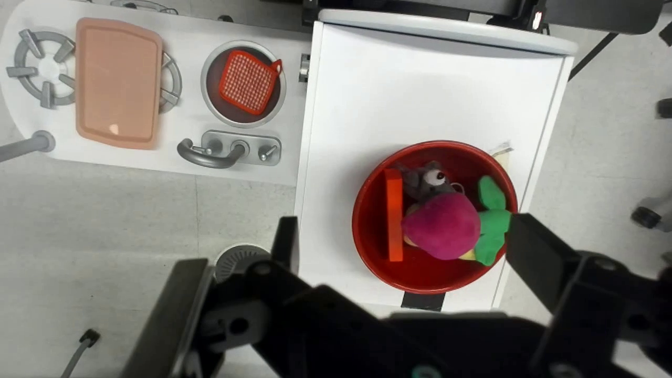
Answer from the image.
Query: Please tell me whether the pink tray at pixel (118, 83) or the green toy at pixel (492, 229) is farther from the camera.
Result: Farther: the pink tray
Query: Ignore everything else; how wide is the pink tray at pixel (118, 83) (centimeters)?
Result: Looks like 15.4 centimeters.
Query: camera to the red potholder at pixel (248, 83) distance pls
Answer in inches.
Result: It's about 30.3 inches away.
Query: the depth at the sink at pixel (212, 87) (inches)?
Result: I'd say 30.1 inches.
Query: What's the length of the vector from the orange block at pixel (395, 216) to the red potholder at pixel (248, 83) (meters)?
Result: They're about 0.519 meters apart.
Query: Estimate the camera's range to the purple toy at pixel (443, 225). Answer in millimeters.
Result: The depth is 329 millimeters.
